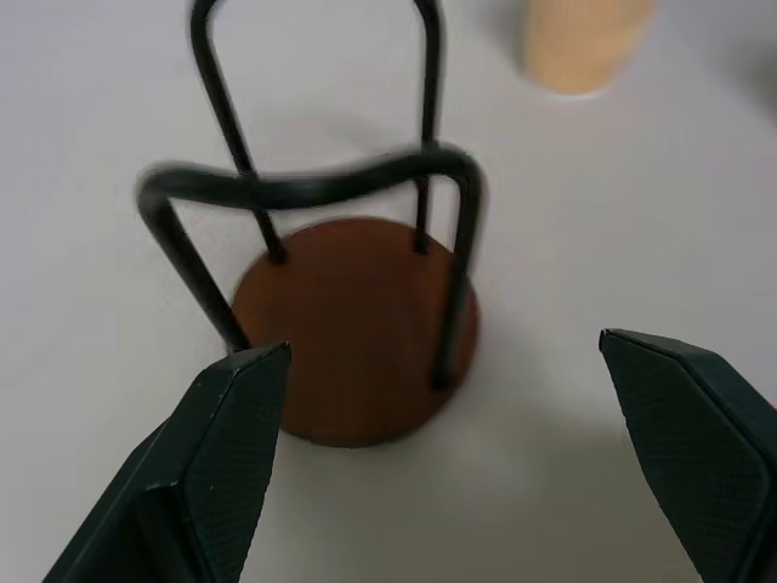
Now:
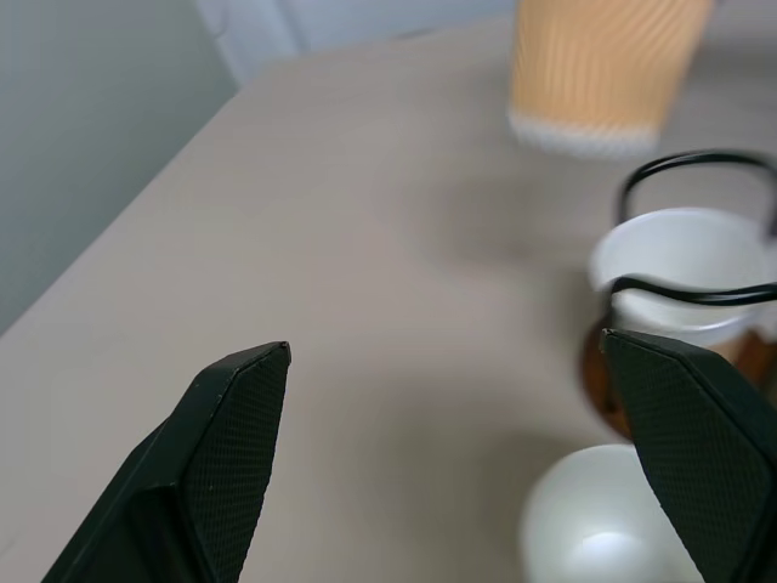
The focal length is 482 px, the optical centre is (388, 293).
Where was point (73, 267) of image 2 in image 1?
out of view
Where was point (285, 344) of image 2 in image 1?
on the gripper
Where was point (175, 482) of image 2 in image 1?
on the gripper
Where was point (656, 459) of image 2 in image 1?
on the gripper
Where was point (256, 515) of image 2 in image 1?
on the gripper
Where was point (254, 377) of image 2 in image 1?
on the gripper
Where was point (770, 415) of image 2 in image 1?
on the gripper
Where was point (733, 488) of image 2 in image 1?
on the gripper
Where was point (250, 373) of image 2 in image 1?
on the gripper
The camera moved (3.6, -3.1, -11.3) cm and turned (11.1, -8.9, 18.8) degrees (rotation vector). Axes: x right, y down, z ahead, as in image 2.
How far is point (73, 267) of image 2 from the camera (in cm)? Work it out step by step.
Match in image 1: out of view, so can't triangulate
Depth by eye ≈ 58.5 cm
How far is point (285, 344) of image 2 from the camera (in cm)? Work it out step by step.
Match in image 1: it moves with the camera, so can't triangulate
Depth by eye ≈ 10.5 cm
